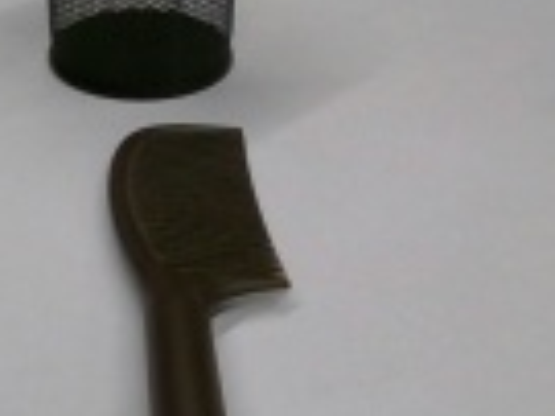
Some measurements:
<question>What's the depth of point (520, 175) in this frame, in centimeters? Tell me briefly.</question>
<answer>Depth: 34.9 centimetres.</answer>
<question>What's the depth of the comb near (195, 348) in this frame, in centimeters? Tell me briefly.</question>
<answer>Depth: 23.4 centimetres.</answer>
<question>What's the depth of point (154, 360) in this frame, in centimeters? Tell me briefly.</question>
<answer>Depth: 23.1 centimetres.</answer>
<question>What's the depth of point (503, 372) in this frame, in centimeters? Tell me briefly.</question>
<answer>Depth: 25.9 centimetres.</answer>
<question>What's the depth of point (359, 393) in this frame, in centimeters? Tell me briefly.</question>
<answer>Depth: 24.7 centimetres.</answer>
